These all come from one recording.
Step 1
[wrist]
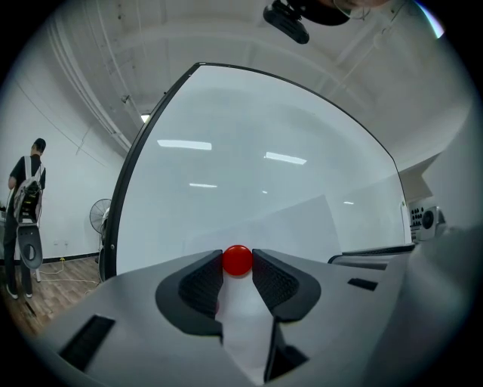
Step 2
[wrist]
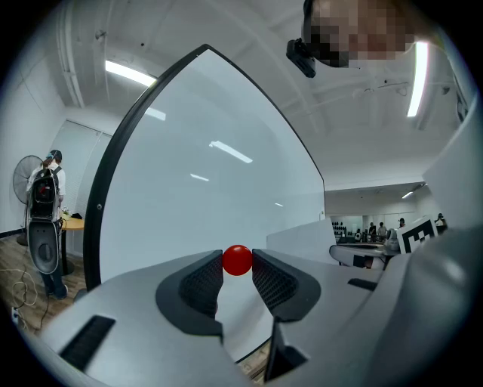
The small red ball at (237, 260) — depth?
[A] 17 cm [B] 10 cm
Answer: B
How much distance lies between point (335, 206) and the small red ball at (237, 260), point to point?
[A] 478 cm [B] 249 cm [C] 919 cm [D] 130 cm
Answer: A
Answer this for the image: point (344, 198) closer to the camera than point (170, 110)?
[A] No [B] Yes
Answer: A
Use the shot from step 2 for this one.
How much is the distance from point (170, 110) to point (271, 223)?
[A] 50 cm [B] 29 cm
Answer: B
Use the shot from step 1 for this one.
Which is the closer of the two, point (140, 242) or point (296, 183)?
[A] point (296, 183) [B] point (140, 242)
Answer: B
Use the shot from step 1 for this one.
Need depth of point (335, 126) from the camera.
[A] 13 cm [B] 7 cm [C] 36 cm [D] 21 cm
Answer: D
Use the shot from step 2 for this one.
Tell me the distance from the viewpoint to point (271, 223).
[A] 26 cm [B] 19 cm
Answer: A
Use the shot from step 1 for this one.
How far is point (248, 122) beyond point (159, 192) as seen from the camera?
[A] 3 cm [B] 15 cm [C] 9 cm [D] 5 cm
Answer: D
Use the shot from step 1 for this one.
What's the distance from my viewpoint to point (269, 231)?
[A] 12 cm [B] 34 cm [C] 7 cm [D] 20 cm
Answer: A
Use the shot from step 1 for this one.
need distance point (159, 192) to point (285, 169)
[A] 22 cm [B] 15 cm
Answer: B
